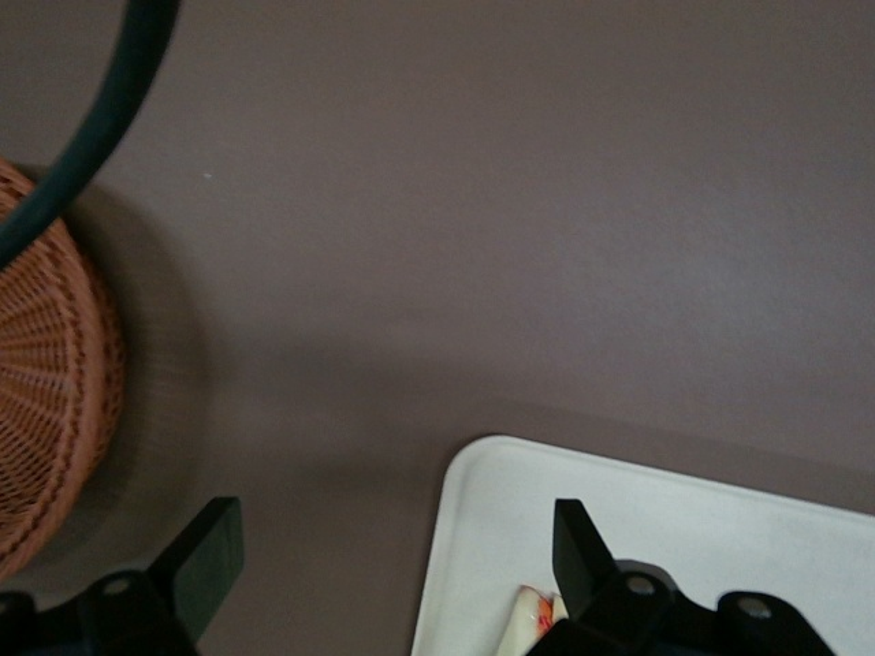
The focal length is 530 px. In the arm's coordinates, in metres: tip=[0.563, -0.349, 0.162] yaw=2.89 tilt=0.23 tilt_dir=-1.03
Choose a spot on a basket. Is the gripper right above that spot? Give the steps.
Basket: at (59, 461)
Spot straight below the gripper: (462, 420)
Offset right in the image ≈ -0.220 m
Offset up in the image ≈ -0.017 m
Image right, in the arm's axes = (cos(yaw), sin(yaw)) = (cos(2.89), sin(2.89)) = (-0.969, 0.249)
Image up, in the arm's axes = (-sin(yaw), cos(yaw)) = (-0.249, -0.969)
Move = offset right · image right + offset up · image up = -0.220 · (-0.969, 0.249) + (-0.017) · (-0.249, -0.969) = (0.217, -0.038) m
Target = tip + move = (0.563, -0.349) + (0.217, -0.038) = (0.780, -0.387) m
Distance to move = √(0.217² + (-0.038)²) = 0.220 m
Lined up (within 0.02 m)? 0.220 ≥ 0.02, so no
